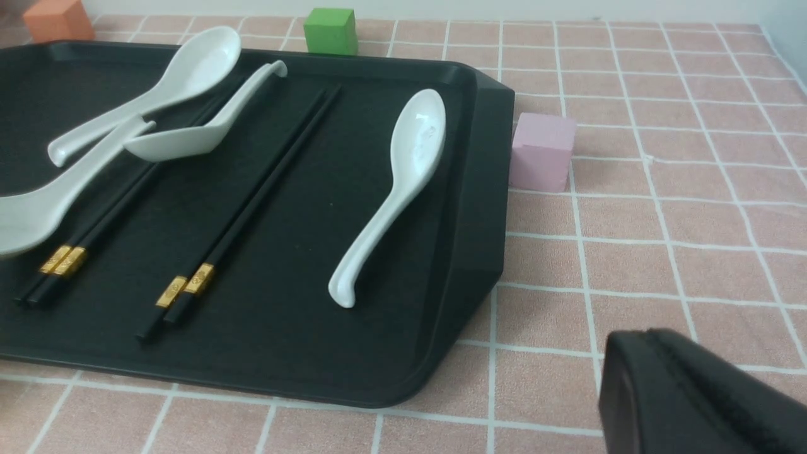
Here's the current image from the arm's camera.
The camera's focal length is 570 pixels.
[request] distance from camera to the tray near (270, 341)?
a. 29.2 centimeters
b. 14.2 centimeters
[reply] a.
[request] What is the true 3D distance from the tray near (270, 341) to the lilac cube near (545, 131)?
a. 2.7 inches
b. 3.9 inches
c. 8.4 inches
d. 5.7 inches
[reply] c.
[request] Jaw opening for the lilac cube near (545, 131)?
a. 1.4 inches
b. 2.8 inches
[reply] a.
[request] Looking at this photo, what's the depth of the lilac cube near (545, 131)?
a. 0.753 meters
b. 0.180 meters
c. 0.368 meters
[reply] c.
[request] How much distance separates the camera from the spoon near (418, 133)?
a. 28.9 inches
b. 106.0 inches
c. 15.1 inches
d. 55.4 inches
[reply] c.
